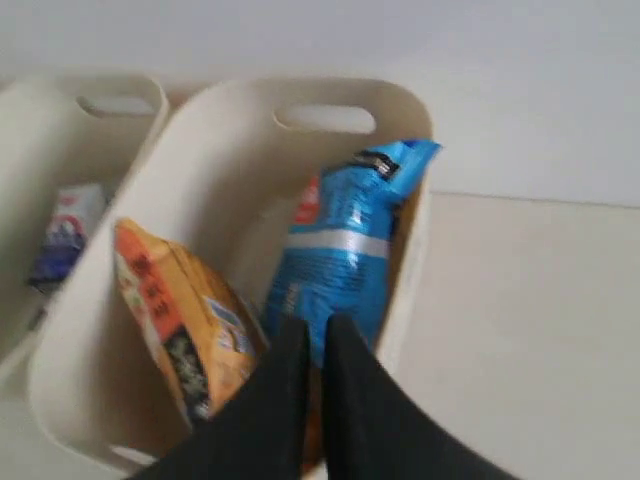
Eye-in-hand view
**Question:** Where in the image can you see a blue packet?
**Answer:** (340, 251)

**Question:** Does the spot at (31, 40) lie beyond 0.8 meters of the camera?
**Answer:** No.

**Question:** What's the z-distance of the spot at (422, 303) from the camera (m)?
**Answer:** 0.376 meters.

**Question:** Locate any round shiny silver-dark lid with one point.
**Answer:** I'd need a view that shows the round shiny silver-dark lid, and this one doesn't.

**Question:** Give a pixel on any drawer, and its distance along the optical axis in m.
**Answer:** I don't see the drawer anywhere in the frame.

